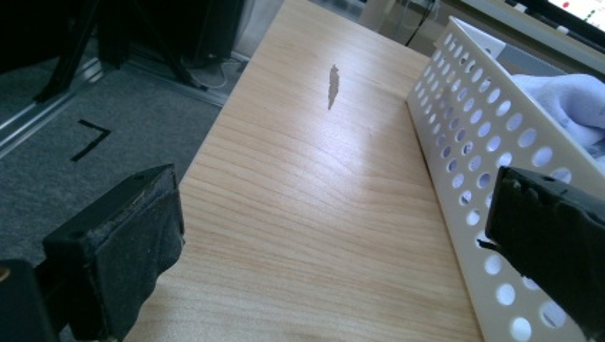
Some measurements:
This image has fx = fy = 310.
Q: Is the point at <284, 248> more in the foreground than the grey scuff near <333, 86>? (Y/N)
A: Y
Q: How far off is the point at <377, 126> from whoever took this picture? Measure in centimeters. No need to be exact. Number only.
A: 25
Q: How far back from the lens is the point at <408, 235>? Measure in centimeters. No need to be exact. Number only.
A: 17
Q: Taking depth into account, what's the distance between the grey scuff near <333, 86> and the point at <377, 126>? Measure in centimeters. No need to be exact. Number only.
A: 5
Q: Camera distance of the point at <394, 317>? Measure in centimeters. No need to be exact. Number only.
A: 13
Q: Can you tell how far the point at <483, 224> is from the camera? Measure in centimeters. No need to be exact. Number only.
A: 16
